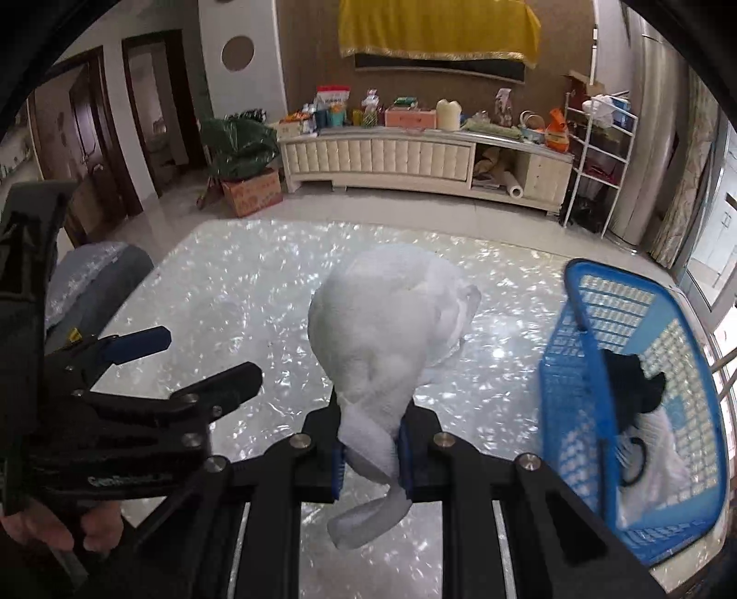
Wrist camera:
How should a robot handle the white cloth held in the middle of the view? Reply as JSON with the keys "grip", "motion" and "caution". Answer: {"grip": "pinch the fabric firmly between both jaws", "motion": "lift slowly and lower it gently onto a clear surface", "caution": "keep the loose ends from snagging on nearby things"}
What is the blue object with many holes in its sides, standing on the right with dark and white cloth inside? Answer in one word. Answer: Basket
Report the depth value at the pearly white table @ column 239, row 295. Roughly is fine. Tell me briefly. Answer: Estimated at 395 mm.
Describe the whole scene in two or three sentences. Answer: A black gripper holds a bunched white cloth above a shiny, pearly table in a living room, with another black gripper at the left. Behind the table, a long low cabinet is covered with assorted household items, and a yellow cloth hangs on the wall above it. Doorways are on the left, and a white shelf rack stands on the right.
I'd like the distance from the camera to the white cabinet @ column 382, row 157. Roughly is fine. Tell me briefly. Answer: The white cabinet @ column 382, row 157 sits about 1382 mm away.
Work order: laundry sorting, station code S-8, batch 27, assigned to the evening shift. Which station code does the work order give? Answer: Station code S-8
